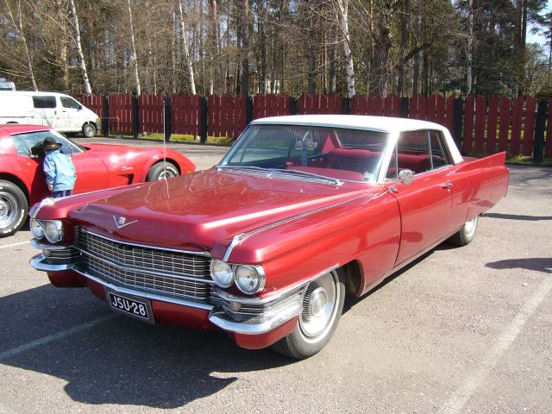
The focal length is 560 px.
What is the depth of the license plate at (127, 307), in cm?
329.4
